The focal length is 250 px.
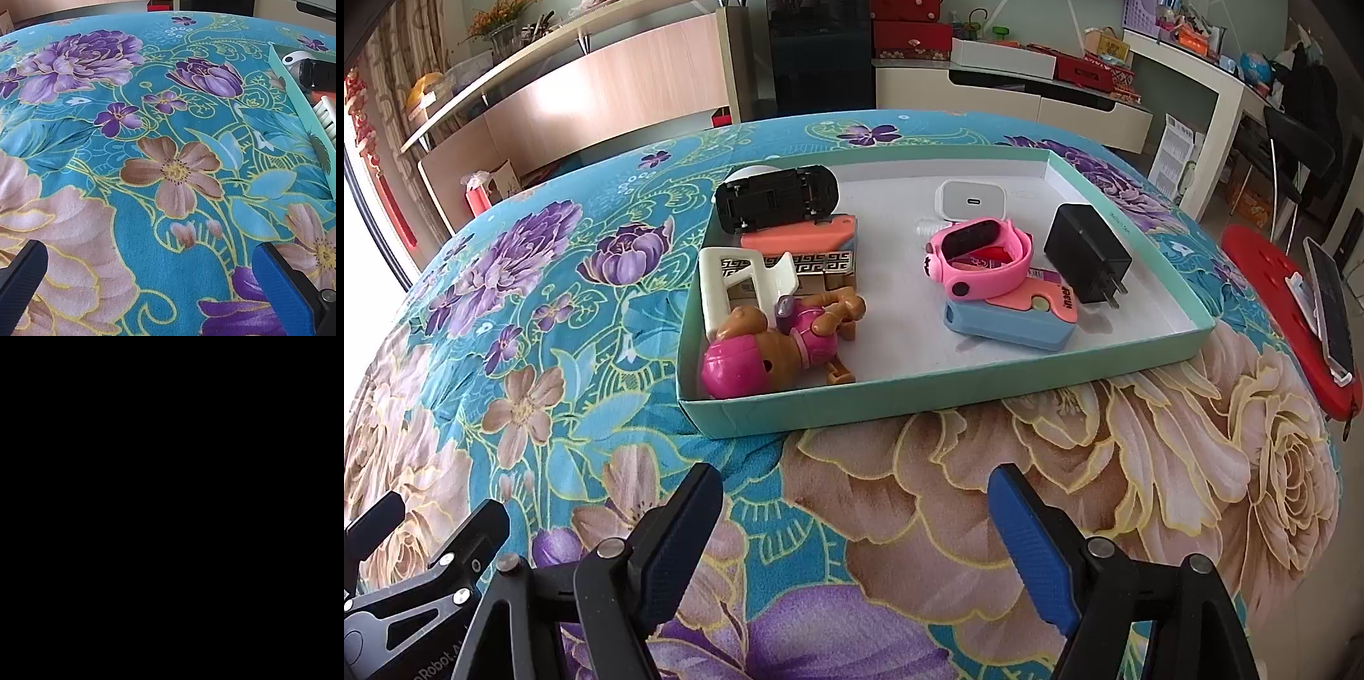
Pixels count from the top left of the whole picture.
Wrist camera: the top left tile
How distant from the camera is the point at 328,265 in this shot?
133mm

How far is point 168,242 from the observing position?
0.485 feet

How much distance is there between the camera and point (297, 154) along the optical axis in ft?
0.634

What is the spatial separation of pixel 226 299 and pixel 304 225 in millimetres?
77

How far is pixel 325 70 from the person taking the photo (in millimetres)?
209

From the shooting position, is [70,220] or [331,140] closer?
[70,220]

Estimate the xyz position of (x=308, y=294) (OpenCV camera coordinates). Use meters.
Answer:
(0.050, 0.043, 0.067)

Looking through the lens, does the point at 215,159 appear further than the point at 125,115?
No

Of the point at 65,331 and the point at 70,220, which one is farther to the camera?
the point at 70,220

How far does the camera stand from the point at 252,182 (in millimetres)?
176

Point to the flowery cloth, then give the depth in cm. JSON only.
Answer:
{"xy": [71, 144], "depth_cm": 20.0}

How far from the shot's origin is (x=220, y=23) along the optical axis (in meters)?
0.373

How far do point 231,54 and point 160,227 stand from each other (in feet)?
0.886

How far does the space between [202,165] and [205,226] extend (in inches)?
2.06

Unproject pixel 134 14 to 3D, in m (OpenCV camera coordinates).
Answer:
(-0.060, -0.303, 0.413)

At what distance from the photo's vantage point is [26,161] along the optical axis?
18.7 cm

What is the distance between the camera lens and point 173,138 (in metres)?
0.206

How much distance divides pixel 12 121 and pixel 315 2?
1622mm
